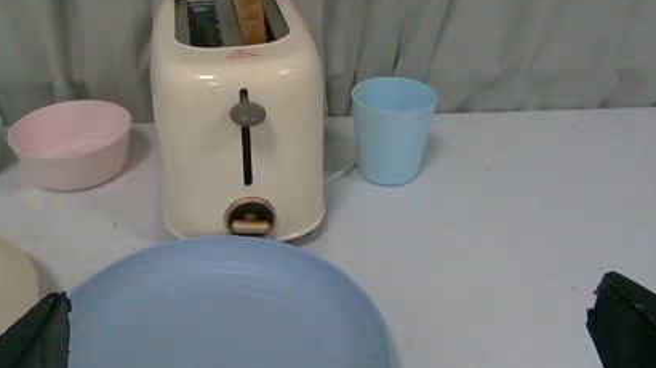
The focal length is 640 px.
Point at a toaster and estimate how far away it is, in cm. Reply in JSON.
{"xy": [239, 106], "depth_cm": 43.8}
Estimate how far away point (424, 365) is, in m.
0.420
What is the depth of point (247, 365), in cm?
41.6
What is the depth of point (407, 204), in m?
0.577
